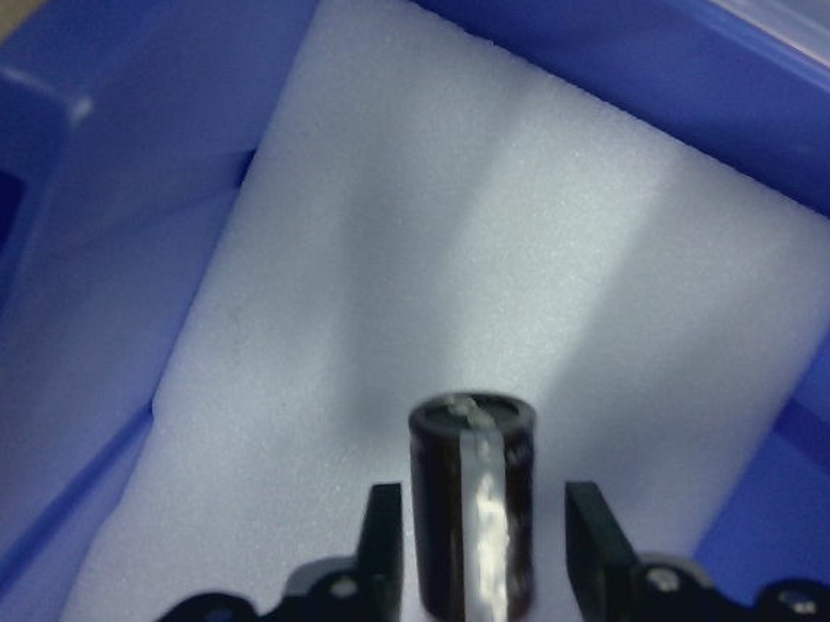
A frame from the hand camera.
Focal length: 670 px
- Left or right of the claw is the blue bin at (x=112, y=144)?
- left
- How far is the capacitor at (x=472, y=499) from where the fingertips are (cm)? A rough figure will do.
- approximately 1 centimeter
